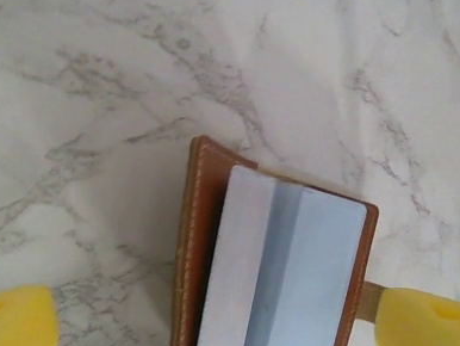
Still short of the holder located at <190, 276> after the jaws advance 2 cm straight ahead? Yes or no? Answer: Yes.
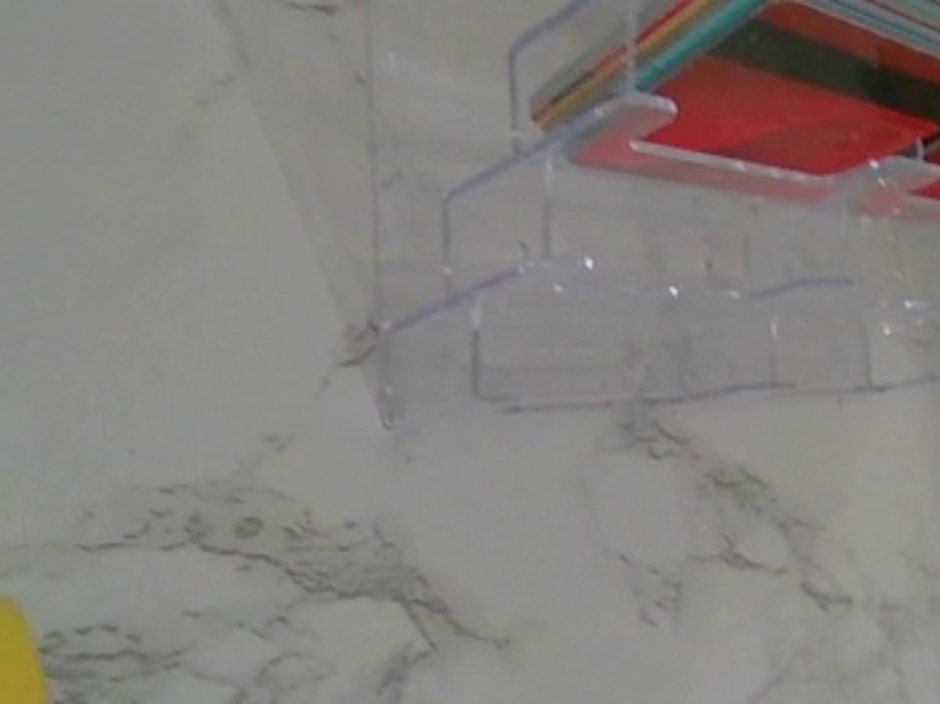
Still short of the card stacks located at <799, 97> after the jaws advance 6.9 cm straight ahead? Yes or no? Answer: Yes.
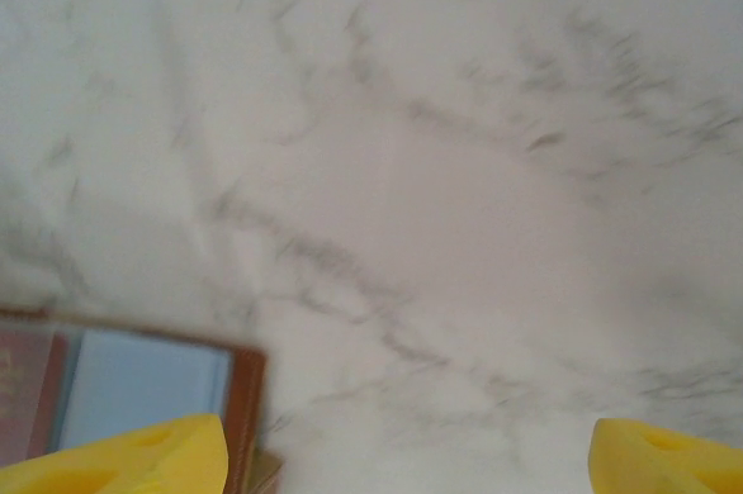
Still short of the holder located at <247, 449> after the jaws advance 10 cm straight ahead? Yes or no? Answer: No.
